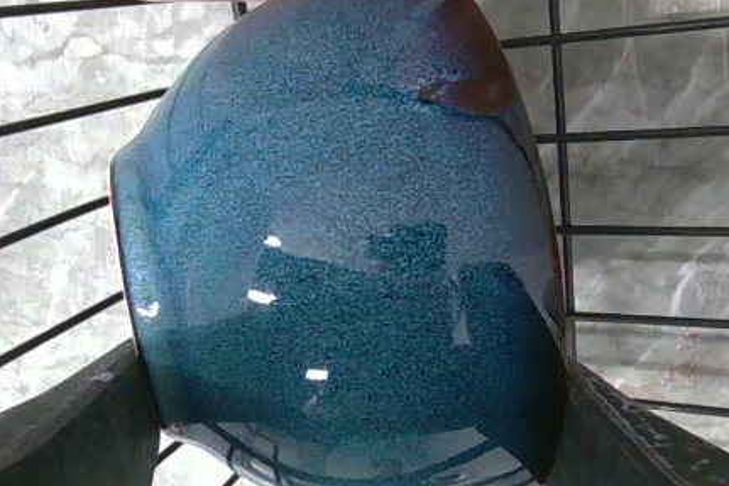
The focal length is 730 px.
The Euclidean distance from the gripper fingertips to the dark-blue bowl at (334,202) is 50mm.
